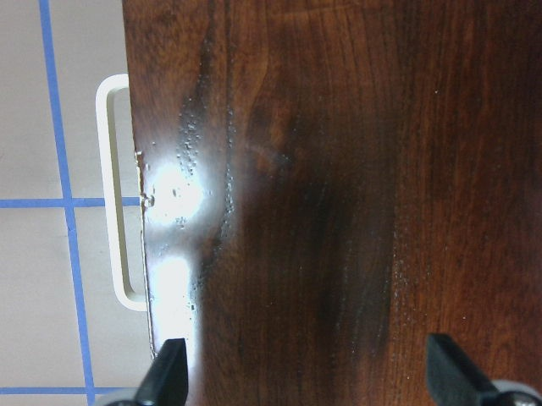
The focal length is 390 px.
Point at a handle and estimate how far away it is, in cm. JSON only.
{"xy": [134, 300], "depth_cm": 28.9}
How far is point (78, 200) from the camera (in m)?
0.444
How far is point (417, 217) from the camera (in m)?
0.228
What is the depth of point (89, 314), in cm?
47.1
